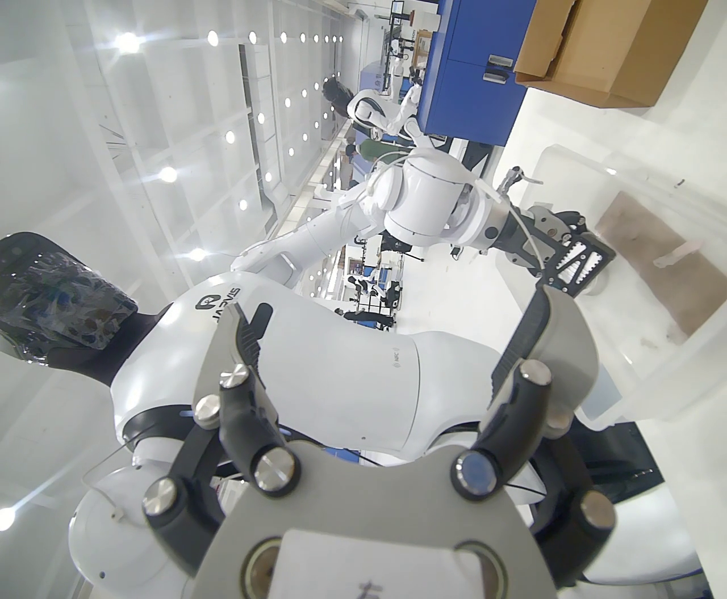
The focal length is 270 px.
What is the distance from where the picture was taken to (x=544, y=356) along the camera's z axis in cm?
8.0

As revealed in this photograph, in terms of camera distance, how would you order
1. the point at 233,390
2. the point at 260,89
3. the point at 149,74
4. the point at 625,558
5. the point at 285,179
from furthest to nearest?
1. the point at 285,179
2. the point at 260,89
3. the point at 149,74
4. the point at 625,558
5. the point at 233,390

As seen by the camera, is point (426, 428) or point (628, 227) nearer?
point (628, 227)

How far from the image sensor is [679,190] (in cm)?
27.4

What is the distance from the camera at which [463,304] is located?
2.224 metres

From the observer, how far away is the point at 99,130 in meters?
2.433

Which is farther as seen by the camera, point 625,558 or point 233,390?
point 625,558

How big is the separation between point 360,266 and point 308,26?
5460mm

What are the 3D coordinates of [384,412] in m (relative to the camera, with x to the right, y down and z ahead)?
(0.016, 0.197, 0.426)

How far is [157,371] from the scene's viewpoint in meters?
0.339

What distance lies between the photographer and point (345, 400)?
1.367 feet

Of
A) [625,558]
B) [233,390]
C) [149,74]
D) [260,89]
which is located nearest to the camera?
[233,390]

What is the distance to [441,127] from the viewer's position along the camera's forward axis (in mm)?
1218

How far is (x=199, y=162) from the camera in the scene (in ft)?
12.337

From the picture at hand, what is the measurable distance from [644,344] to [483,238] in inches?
8.39

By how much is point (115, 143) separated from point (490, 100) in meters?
3.763

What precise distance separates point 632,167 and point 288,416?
1.857 feet

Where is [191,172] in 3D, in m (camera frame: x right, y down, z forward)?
(-2.611, -1.632, 3.676)

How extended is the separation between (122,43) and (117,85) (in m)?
0.440

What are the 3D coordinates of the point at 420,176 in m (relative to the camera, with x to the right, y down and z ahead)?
(0.052, -0.125, 0.307)

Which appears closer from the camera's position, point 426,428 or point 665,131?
point 665,131

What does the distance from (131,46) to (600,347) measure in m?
4.553

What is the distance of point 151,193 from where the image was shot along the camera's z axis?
10.444ft
